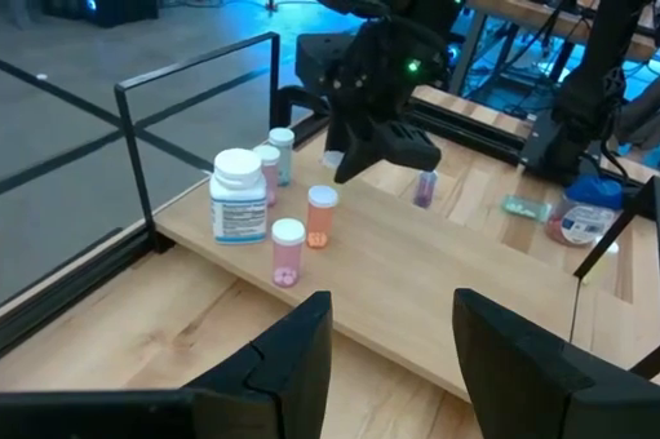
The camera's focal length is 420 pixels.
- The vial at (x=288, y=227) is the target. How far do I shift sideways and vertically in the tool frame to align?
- Move the gripper 6.4 centimetres to the left and 5.4 centimetres down.
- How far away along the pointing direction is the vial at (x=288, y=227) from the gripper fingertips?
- 22.4 centimetres.
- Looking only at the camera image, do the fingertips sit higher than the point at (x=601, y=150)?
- No.
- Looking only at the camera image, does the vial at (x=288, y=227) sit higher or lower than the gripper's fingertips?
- The vial at (x=288, y=227) is higher in the camera image.
